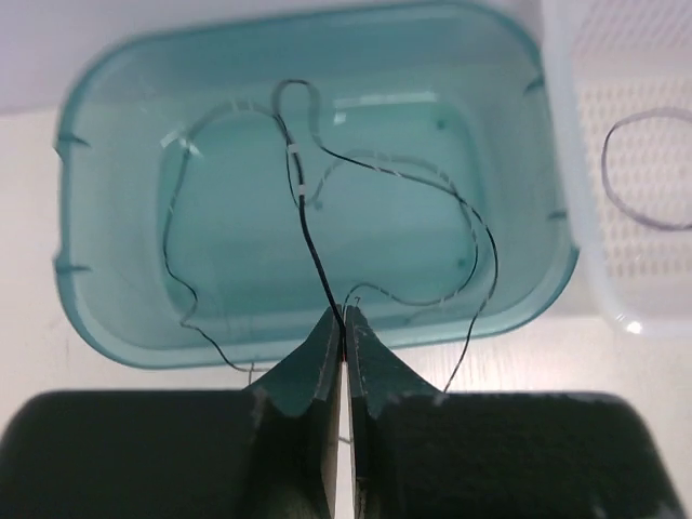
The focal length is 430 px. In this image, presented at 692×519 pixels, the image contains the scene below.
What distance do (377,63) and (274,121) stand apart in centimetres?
10.8

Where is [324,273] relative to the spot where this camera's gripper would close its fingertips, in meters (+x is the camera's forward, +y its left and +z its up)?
(0.222, 0.007, 0.011)

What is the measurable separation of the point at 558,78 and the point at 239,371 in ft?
1.08

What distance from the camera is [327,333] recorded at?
111 millimetres

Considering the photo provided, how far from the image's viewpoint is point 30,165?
16.12 inches

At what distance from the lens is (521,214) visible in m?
0.33

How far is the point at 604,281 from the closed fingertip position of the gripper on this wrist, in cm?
19.9

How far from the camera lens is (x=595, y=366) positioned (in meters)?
0.34

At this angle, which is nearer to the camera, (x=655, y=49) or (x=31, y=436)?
(x=31, y=436)

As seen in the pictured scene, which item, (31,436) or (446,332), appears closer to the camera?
(31,436)

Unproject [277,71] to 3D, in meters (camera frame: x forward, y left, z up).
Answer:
(0.363, 0.049, 0.168)

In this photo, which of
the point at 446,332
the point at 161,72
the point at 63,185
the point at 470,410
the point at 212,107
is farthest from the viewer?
the point at 212,107

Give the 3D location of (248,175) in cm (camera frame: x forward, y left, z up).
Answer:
(39.1, 8.0, 8.4)

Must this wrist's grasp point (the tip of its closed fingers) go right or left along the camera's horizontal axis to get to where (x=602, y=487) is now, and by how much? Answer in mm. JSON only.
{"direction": "right", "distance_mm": 20}

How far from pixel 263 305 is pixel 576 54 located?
1.146ft

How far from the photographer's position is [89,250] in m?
0.32

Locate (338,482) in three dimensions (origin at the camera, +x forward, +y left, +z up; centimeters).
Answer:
(9.9, -0.1, -5.1)

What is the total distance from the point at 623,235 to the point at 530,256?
0.375ft

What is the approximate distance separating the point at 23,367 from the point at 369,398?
0.43m

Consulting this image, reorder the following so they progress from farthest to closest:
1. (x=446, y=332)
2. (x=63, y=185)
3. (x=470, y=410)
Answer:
(x=63, y=185) → (x=446, y=332) → (x=470, y=410)

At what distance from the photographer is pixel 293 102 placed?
0.39 m

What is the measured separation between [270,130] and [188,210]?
0.350 feet

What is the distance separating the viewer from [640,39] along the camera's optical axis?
34.3 cm

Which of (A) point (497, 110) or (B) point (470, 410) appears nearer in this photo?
(B) point (470, 410)

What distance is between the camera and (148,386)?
0.37m

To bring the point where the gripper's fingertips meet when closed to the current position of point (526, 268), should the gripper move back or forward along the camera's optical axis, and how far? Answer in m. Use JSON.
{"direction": "forward", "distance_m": 0.154}

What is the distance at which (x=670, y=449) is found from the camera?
32.8 centimetres
